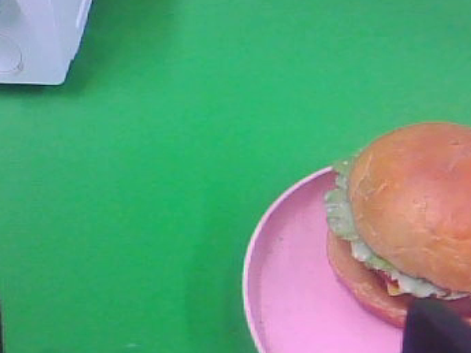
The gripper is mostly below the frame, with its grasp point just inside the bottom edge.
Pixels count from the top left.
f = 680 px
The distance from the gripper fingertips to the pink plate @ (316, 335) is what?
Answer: ~27 cm.
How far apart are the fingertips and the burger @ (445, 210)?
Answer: ~25 cm.
